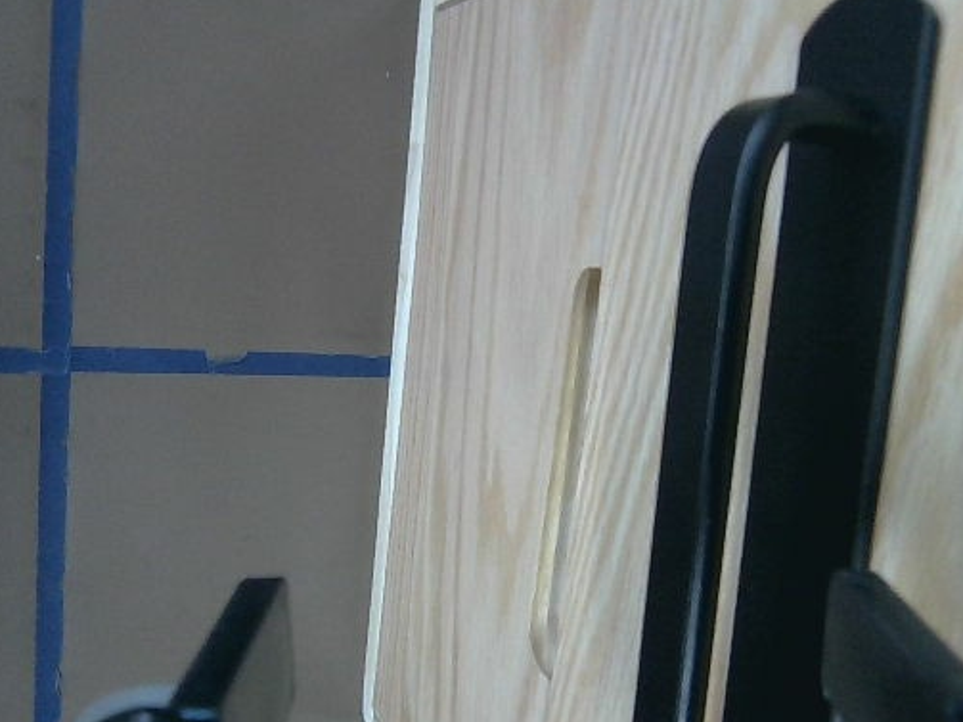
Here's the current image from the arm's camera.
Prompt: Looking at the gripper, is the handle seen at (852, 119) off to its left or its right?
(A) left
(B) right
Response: B

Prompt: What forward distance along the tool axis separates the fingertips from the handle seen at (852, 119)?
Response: 0.017m

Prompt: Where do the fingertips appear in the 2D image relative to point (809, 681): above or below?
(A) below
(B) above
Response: B

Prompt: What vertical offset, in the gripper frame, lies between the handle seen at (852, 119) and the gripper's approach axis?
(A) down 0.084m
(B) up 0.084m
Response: B

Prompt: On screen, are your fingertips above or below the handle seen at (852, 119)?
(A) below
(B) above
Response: A

